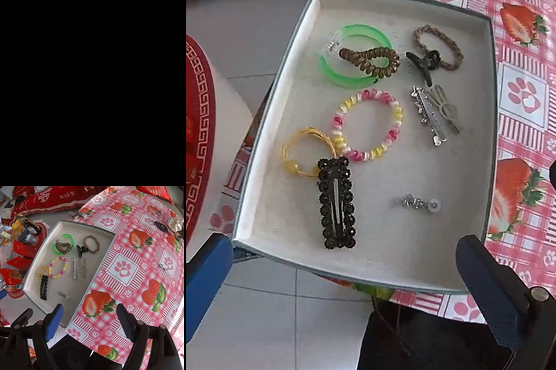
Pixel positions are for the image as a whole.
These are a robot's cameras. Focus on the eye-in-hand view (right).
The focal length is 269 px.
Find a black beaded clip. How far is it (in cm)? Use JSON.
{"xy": [335, 203], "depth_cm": 22.7}
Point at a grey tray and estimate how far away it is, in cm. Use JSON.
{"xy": [489, 121], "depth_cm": 22.8}
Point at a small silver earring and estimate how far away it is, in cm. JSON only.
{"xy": [420, 203], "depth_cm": 23.2}
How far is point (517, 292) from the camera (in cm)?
6.6
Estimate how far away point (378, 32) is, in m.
0.262
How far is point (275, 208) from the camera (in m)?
0.244
